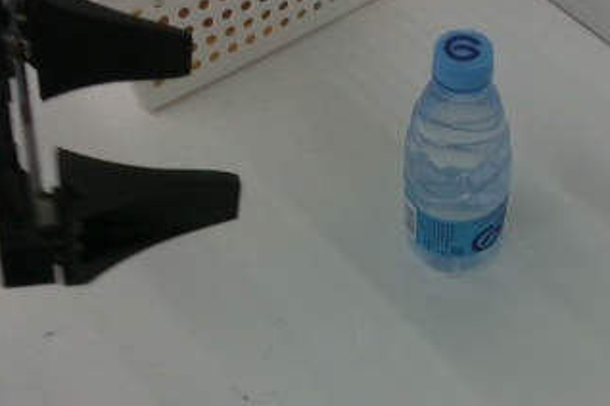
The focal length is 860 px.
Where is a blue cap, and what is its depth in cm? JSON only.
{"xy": [461, 71], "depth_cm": 44.9}
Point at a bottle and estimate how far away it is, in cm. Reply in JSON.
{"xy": [457, 142], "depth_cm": 48.5}
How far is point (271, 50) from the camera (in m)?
0.680
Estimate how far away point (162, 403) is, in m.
0.518
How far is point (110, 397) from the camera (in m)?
0.519
